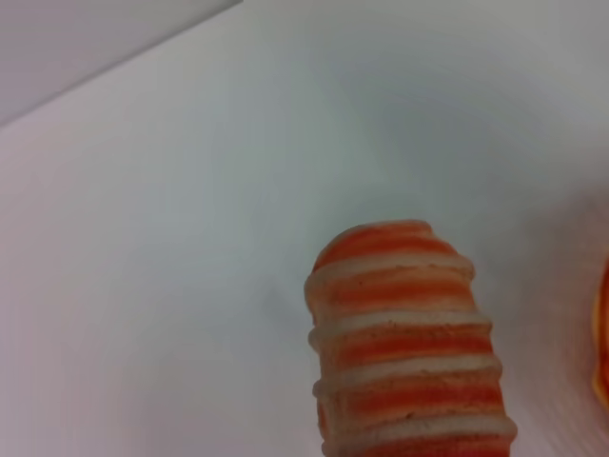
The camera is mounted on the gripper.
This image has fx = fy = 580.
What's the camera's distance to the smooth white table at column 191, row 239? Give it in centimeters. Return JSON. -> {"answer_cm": 28.7}
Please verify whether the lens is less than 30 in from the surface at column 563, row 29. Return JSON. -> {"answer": true}
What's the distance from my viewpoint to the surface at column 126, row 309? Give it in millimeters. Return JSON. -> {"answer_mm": 272}
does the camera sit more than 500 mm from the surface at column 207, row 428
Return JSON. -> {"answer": false}
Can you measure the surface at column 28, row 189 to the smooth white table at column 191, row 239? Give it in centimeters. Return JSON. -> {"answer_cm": 8.6}
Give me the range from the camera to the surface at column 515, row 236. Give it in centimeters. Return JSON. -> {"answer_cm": 29.9}
